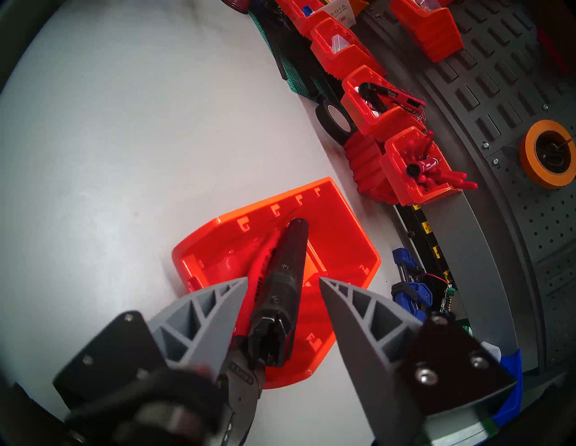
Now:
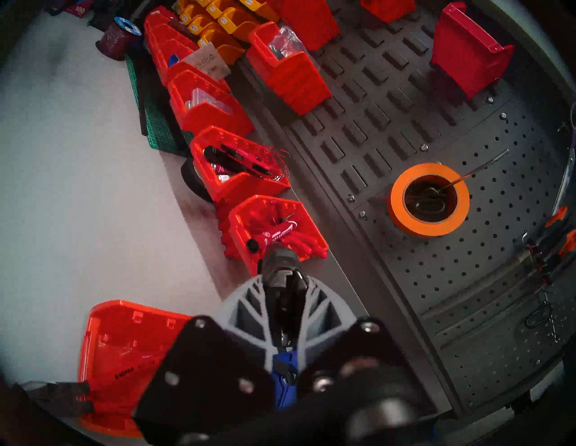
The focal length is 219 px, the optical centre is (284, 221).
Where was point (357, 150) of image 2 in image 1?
[491, 100]
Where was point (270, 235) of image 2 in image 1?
[425, 164]
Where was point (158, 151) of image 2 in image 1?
[297, 95]
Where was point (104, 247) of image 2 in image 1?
[281, 164]
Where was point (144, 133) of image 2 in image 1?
[284, 78]
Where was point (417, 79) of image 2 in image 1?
[531, 48]
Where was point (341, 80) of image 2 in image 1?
[470, 36]
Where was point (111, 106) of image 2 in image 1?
[254, 52]
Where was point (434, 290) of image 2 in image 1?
[549, 241]
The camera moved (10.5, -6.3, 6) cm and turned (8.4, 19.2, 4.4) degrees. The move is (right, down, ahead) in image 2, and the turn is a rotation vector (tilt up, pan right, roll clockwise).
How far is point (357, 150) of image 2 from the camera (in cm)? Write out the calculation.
Match in image 1: (491, 100)
Lens distortion: too large to triangulate
Depth by eye ≈ 39.9 cm
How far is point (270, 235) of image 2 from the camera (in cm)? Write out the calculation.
Match in image 1: (425, 164)
Lens distortion: too large to triangulate
Depth by eye ≈ 28.8 cm
